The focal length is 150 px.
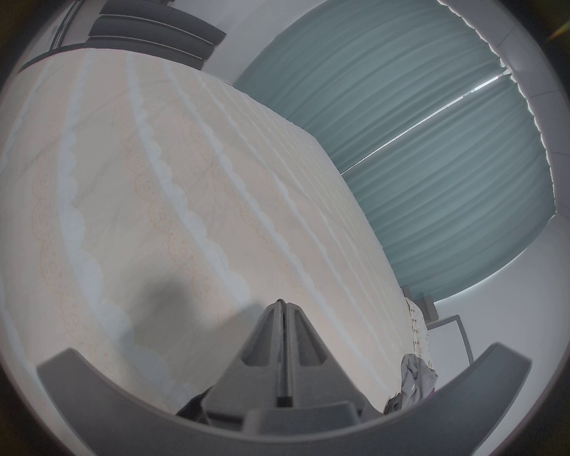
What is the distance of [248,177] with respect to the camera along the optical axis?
19.0cm

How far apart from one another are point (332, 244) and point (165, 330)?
279 millimetres

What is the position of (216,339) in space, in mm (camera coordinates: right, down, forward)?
(-45, 74, 83)

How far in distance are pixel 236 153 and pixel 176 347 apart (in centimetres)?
21.8

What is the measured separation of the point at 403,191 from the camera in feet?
3.494

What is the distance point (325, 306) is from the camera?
184 millimetres

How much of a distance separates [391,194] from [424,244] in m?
0.574

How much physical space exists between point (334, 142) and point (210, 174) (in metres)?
1.354

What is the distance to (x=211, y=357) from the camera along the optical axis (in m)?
0.074

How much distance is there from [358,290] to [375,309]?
116 millimetres

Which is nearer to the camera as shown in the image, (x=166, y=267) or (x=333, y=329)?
(x=166, y=267)

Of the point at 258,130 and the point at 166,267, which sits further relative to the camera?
the point at 258,130

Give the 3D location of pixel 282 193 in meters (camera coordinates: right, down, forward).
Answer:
(-0.004, -0.053, 0.235)

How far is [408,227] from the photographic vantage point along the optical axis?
1.126 metres

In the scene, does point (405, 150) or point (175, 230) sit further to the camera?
point (405, 150)

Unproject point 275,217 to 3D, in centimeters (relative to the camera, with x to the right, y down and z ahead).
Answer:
(-1.1, -1.3, 19.3)

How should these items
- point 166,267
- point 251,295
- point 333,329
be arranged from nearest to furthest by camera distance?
point 166,267
point 251,295
point 333,329

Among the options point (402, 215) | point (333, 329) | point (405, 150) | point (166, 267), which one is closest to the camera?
point (166, 267)

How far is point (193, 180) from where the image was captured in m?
0.125

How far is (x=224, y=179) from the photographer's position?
6.17 inches

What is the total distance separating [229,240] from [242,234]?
1.6 centimetres

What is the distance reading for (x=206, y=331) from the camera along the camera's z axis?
0.267ft

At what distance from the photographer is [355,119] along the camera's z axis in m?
1.056
